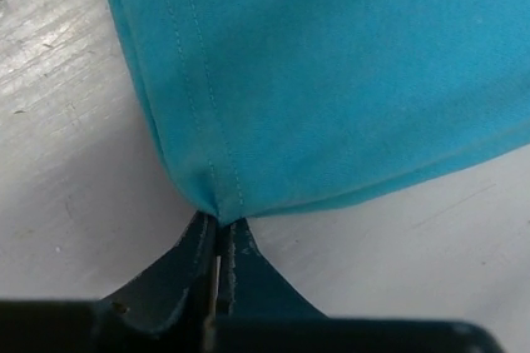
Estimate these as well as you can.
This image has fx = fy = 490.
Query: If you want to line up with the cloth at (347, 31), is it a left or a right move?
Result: Pretty sure it's right.
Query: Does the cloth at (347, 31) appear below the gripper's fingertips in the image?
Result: No.
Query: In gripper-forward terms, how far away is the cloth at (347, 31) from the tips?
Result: Around 3.8 cm forward.
